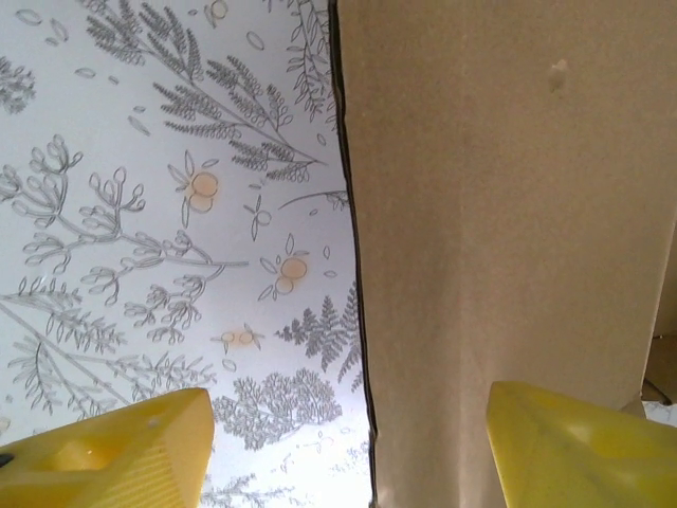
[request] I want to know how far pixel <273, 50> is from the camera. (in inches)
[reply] About 6.5 in.
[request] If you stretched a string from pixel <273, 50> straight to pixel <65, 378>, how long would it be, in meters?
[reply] About 0.172 m.
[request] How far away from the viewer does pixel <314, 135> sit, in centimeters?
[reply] Close to 18.4 cm.
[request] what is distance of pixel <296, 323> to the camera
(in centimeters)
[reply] I'd estimate 21.7 cm.
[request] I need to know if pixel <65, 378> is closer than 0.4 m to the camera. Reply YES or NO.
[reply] YES
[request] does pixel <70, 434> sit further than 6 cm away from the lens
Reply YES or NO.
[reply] YES
